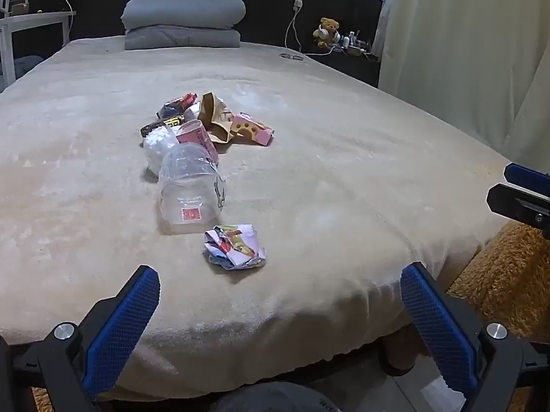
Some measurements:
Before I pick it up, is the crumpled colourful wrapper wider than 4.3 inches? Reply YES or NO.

NO

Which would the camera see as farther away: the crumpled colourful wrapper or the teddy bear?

The teddy bear

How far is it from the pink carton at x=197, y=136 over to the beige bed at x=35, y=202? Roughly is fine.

9 inches

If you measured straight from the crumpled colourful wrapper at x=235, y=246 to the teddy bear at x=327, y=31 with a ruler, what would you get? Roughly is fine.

87 inches

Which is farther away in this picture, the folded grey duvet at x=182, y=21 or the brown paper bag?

The folded grey duvet

